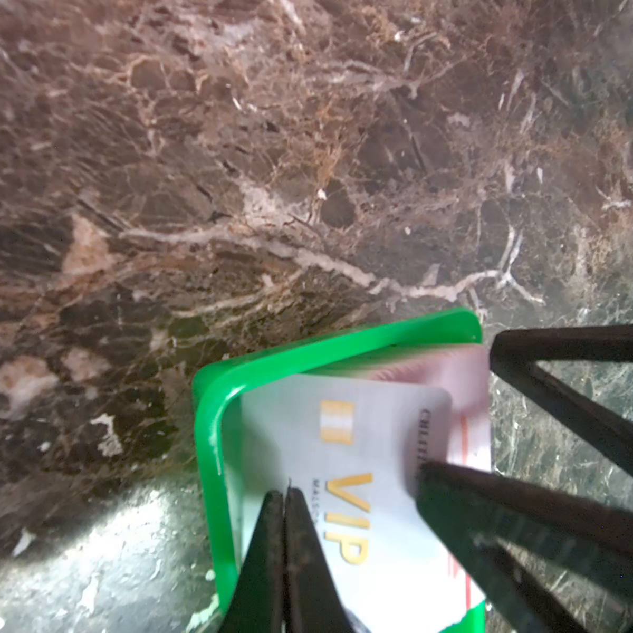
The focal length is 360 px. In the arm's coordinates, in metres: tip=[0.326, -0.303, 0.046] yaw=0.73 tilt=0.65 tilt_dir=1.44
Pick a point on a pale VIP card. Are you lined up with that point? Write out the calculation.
Pale VIP card: at (338, 436)
Where the gripper would land if lowered vertically: (254, 486)
Gap right in the image ≈ 0.016 m
Gap up in the image ≈ 0.018 m
Image right, in the arm's axes = (cos(yaw), sin(yaw)) = (cos(0.73), sin(0.73)) = (0.745, 0.667)
Image up, in the arm's axes = (-sin(yaw), cos(yaw)) = (-0.667, 0.745)
Move = gap right × image right + gap up × image up = 0.016 × (0.745, 0.667) + 0.018 × (-0.667, 0.745) = (0.000, 0.024) m
New position = tip + move = (0.326, -0.303) + (0.000, 0.024) = (0.326, -0.279) m
Distance to move = √(0.000² + 0.024²) = 0.024 m
Lined up (within 0.02 m)? 0.024 ≥ 0.02, so no
